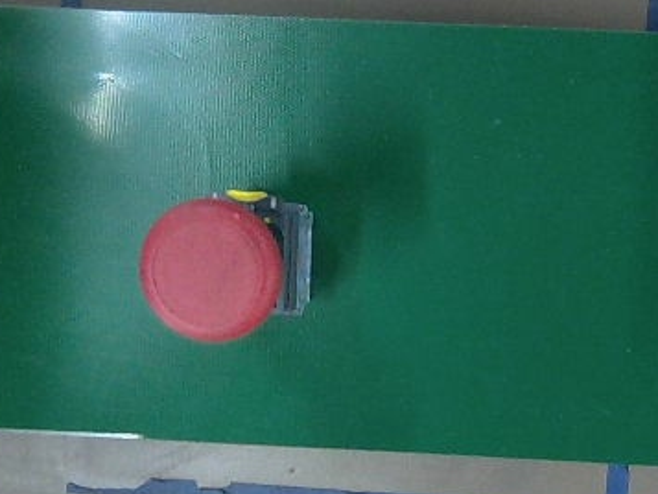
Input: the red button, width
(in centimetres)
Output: 3.9
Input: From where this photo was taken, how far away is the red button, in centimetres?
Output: 23.6
